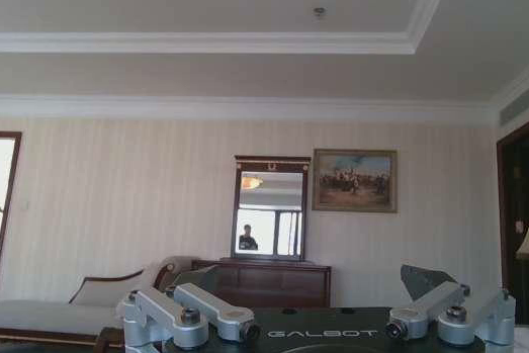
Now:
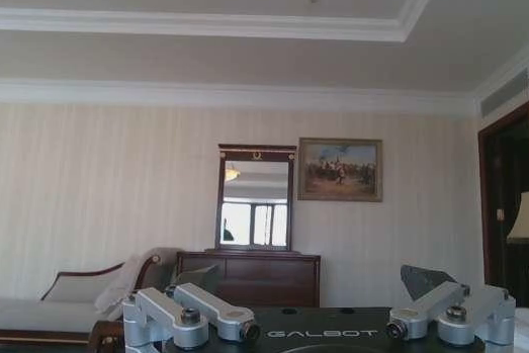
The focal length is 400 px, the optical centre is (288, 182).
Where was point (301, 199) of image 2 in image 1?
[315, 210]
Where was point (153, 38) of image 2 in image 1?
[170, 57]
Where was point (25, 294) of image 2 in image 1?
[55, 297]
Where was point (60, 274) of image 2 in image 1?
[86, 279]
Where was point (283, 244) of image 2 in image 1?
[297, 253]
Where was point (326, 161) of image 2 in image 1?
[340, 172]
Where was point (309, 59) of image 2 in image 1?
[320, 72]
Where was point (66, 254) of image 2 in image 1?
[92, 260]
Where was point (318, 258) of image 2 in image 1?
[328, 268]
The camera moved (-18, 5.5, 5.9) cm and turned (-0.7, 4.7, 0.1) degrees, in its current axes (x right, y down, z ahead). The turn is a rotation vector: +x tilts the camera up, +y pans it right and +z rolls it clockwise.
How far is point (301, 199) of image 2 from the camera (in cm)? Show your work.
Match in image 1: (315, 210)
Lens distortion: small
With the camera's turn undone = (315, 210) rotated by (0.7, -4.7, -0.1) degrees = (282, 205)
Parallax in x = 282 - 301 = -19 px
Pixels from centre = 282 - 288 = -6 px
Depth = (focal length * move right - pixels from centre * move ahead) / parallax = (400 * (-18) - (-6) * 5.9) / (-19) = (-7200 - (-35.4)) / (-19) = -7164.6 / (-19) = 377.1 cm
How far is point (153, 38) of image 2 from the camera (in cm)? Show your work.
Match in image 1: (170, 57)
Lens distortion: small
With the camera's turn undone = (170, 57) rotated by (0.7, -4.7, -0.1) degrees = (133, 48)
Parallax in x = 133 - 153 = -20 px
Pixels from centre = 133 - 288 = -155 px
Depth = (focal length * move right - pixels from centre * move ahead) / parallax = (400 * (-18) - (-155) * 5.9) / (-20) = (-7200 - (-914.5)) / (-20) = -6285.5 / (-20) = 314.3 cm
